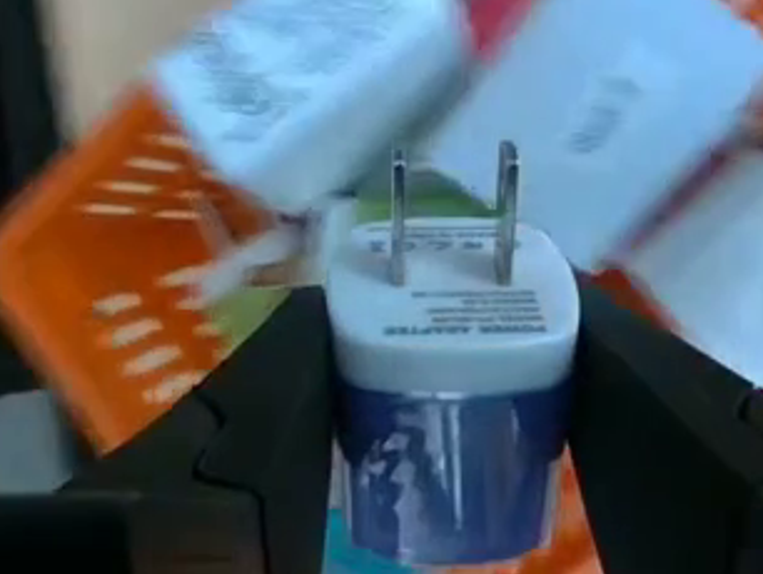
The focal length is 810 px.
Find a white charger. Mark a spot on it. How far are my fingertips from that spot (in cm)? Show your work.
Where the fingertips would meet: pixel (465, 331), depth ≈ 10.9 cm
White charger: pixel (450, 288), depth ≈ 9.5 cm
Ahead = object depth − fingertip depth = 9.5 − 10.9 = -1.4 cm
Right of the fingertips ≈ -0.3 cm
Down from the fingertips ≈ -0.7 cm
Straight-line distance = √(ahead² + right² + down²) = √((-1.4)² + (-0.3)² + (-0.7)²) = 1.6 cm
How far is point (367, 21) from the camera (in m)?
0.131
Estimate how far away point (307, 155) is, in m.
0.138
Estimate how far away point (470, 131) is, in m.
0.138
